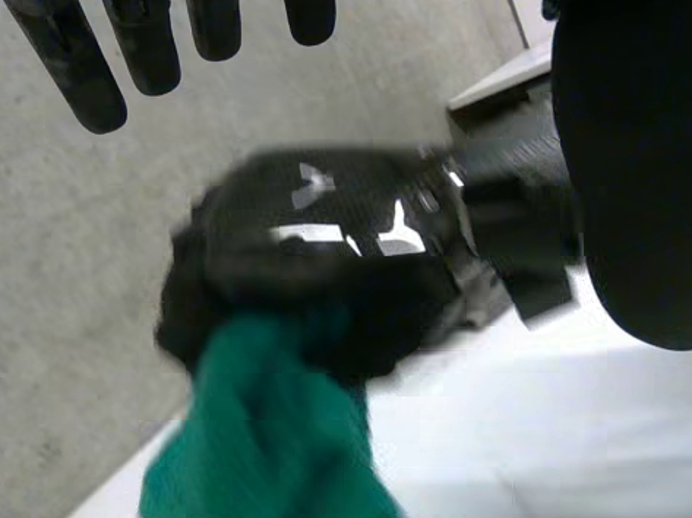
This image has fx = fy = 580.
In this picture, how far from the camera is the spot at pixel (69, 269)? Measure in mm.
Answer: ~684 millimeters.
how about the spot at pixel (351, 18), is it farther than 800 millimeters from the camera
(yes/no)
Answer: Yes.
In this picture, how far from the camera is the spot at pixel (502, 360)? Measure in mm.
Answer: ~525 millimeters.
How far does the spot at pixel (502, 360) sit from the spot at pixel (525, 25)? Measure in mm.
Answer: ~2241 millimeters.
